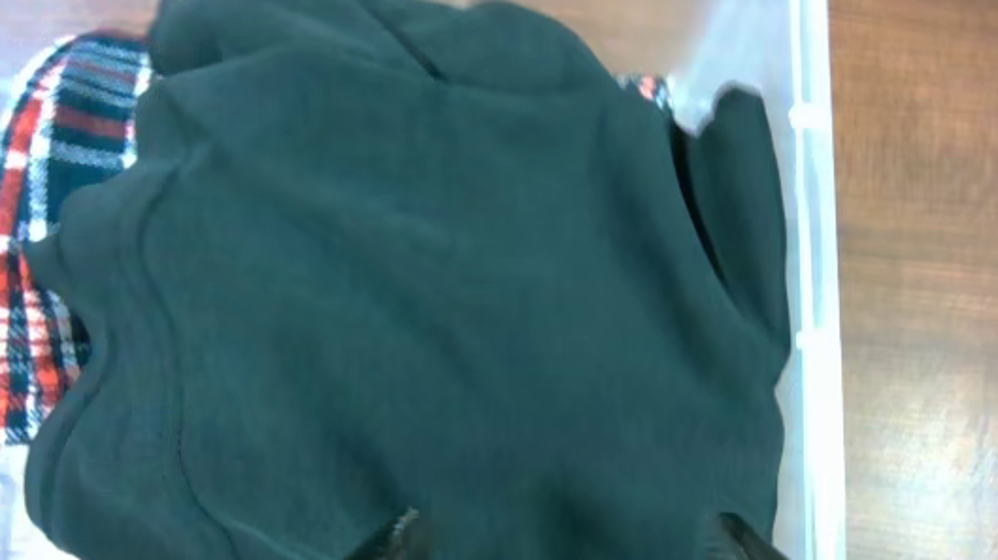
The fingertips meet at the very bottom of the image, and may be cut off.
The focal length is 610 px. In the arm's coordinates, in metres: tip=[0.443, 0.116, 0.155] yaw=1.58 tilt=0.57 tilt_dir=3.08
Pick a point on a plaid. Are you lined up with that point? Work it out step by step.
Plaid: at (49, 185)
Spot straight below the gripper: (565, 463)
Gap right in the image ≈ -0.172 m
Gap up in the image ≈ 0.092 m
Image right, in the arm's axes = (cos(yaw), sin(yaw)) = (cos(1.58), sin(1.58)) = (-0.009, 1.000)
Image up, in the arm's axes = (-sin(yaw), cos(yaw)) = (-1.000, -0.009)
Move = gap right × image right + gap up × image up = -0.172 × (-0.009, 1.000) + 0.092 × (-1.000, -0.009) = (-0.090, -0.173) m
Target = tip + move = (0.443, 0.116) + (-0.090, -0.173) = (0.353, -0.057) m
Length of the move = √((-0.090)² + (-0.173)²) = 0.195 m
Lined up (within 0.02 m)? 0.195 ≥ 0.02, so no
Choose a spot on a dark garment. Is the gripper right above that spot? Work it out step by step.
Dark garment: at (415, 300)
Spot straight below the gripper: (565, 463)
Gap right in the image ≈ -0.050 m
Gap up in the image ≈ 0.053 m
Image right, in the arm's axes = (cos(yaw), sin(yaw)) = (cos(1.58), sin(1.58)) = (-0.009, 1.000)
Image up, in the arm's axes = (-sin(yaw), cos(yaw)) = (-1.000, -0.009)
Move = gap right × image right + gap up × image up = -0.050 × (-0.009, 1.000) + 0.053 × (-1.000, -0.009) = (-0.053, -0.050) m
Target = tip + move = (0.443, 0.116) + (-0.053, -0.050) = (0.390, 0.066) m
Length of the move = √((-0.053)² + (-0.050)²) = 0.073 m
Lined up (within 0.02 m)? 0.073 ≥ 0.02, so no
